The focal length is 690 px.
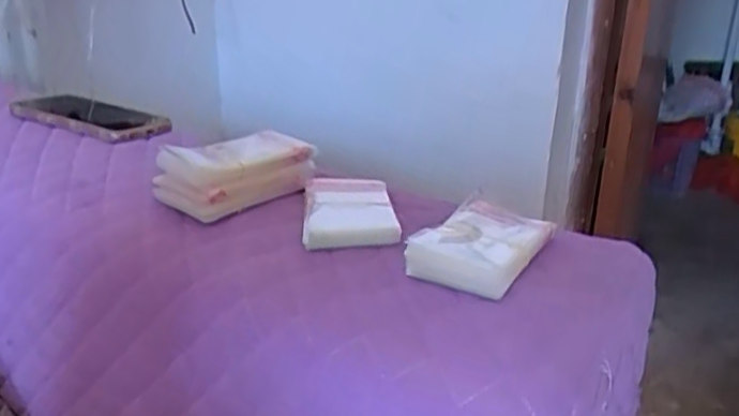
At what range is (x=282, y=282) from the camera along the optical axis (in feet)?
1.455

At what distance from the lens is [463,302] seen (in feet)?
1.318

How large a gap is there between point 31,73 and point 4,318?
59.0 centimetres

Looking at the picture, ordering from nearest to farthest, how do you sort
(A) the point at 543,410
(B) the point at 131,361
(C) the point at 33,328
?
1. (A) the point at 543,410
2. (B) the point at 131,361
3. (C) the point at 33,328

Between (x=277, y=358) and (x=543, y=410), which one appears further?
(x=277, y=358)

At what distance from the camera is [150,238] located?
0.505 m

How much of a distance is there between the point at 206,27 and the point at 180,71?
97mm

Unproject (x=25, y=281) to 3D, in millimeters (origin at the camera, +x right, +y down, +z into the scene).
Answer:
(-275, 59, 554)

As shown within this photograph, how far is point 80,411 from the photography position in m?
0.538

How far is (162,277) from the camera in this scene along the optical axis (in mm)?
479

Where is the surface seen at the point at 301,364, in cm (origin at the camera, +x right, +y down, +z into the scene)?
(-4.0, 9.2, 40.6)

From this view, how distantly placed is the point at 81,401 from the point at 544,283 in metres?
0.364

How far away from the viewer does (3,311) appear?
570mm

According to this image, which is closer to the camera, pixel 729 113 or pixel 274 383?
pixel 274 383

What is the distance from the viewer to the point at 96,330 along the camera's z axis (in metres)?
0.513

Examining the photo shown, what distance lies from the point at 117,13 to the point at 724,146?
2044 millimetres

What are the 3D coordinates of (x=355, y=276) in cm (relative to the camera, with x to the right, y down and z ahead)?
(-0.9, 4.3, 44.0)

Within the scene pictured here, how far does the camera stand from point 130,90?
117.4 centimetres

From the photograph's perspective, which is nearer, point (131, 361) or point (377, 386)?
point (377, 386)

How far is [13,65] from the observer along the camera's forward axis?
3.344 ft

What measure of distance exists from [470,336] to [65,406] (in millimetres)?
353

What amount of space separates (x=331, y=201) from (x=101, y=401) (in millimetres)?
230

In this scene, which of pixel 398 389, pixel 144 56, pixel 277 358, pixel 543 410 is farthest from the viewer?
pixel 144 56
